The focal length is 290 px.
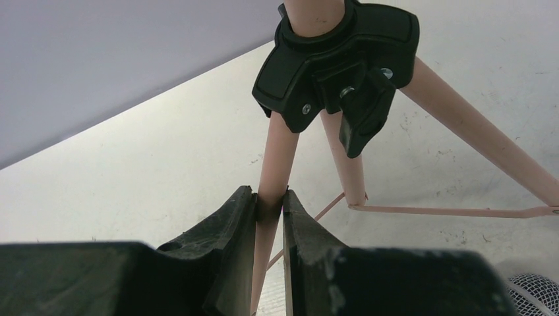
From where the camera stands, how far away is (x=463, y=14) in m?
0.383

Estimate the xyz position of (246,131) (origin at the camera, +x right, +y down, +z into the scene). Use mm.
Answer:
(-46, -44, 414)

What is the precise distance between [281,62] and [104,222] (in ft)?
1.439

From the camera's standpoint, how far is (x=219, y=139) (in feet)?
1.389

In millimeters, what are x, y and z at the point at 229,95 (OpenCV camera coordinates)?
(-76, -106, 453)

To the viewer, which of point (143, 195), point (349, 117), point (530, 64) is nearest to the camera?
point (349, 117)

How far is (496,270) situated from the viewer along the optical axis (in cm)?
25.9

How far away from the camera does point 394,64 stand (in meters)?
0.095

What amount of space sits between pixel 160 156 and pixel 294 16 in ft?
1.324

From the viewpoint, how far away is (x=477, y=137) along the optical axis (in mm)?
123

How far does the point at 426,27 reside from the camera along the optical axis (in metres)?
0.392

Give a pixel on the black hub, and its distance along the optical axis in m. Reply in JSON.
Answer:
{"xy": [336, 55], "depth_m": 0.093}

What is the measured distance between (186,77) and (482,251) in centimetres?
48.7

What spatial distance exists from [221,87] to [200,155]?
0.395ft

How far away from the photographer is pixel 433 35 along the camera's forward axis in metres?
0.384

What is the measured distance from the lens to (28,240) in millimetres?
460

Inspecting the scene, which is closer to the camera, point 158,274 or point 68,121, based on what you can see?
point 158,274

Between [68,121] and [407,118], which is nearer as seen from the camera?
[407,118]
